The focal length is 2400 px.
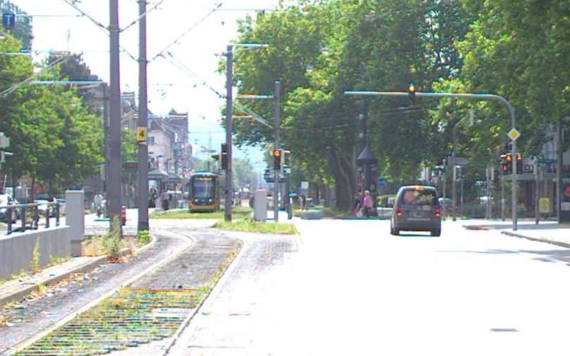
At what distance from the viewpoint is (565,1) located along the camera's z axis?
70403 mm

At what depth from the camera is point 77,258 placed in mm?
43047

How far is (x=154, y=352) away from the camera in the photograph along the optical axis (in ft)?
72.4

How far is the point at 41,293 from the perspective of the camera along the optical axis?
32454 millimetres

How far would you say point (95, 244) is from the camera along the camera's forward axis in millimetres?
47982

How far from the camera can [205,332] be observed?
2579 cm

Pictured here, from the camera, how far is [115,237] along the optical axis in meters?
50.4
